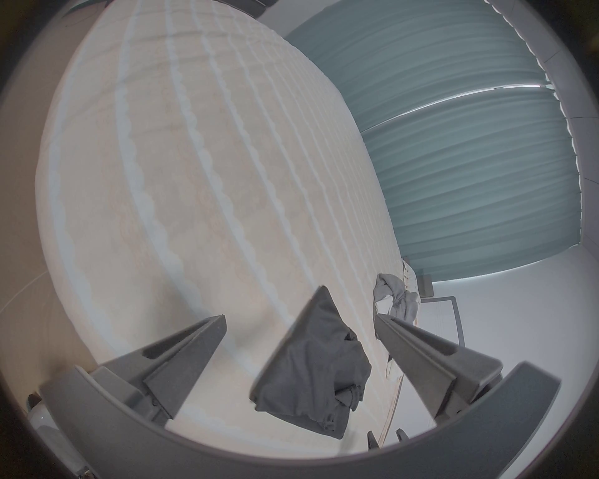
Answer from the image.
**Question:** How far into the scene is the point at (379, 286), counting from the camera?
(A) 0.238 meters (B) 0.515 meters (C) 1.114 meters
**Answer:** B

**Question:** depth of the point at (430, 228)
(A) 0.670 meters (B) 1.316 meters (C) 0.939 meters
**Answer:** B

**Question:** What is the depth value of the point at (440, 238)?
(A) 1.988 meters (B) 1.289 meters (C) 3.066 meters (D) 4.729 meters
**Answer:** B

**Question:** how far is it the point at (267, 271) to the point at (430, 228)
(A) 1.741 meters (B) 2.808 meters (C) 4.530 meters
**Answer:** A

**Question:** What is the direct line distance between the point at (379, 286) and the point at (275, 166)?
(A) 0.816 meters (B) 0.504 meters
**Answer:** B

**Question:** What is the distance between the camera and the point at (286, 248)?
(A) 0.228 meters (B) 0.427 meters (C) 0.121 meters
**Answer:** A

